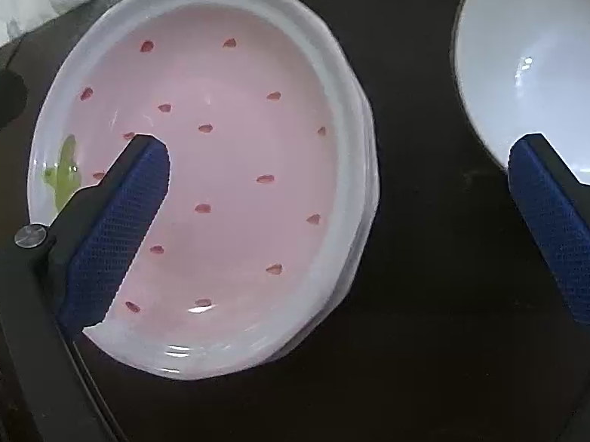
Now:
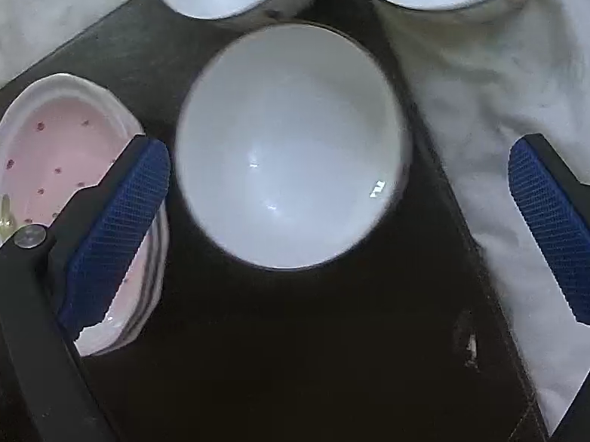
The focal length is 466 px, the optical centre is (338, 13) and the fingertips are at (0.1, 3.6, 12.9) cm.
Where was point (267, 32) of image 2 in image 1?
out of view
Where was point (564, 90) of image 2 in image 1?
out of view
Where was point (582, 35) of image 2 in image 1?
out of view
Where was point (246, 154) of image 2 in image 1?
[523, 52]
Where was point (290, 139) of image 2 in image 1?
[580, 42]
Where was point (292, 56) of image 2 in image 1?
out of view
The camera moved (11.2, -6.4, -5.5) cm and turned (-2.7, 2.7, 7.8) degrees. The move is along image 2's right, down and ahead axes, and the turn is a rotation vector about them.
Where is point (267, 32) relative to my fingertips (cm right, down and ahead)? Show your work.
Same point in image 1: out of view, so can't triangulate
Estimated depth ~ 21.6 cm
Right of the camera = (x - centre x) * depth / focal length = (267 - 338) * 21.6 / 466 = -3.3 cm
Down from the camera = (y - centre y) * depth / focal length = (32 - 13) * 21.6 / 466 = 0.9 cm
From the fingertips = (right, down, depth) - fingertips = (-3.3, 0.9, 21.6) - (0.1, 3.6, 12.9) = (-3.4, -2.7, 8.7) cm
Would closing now pinch that exact spot? no
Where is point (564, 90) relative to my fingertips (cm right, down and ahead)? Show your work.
Same point in image 1: out of view, so can't triangulate
Estimated depth ~ 19.1 cm
Right of the camera ~ 10.2 cm
Down from the camera ~ 3.5 cm
From the fingertips = (right, down, depth) - fingertips = (10.2, 3.5, 19.1) - (0.1, 3.6, 12.9) = (10.1, -0.1, 6.2) cm
Would closing now pinch that exact spot? no
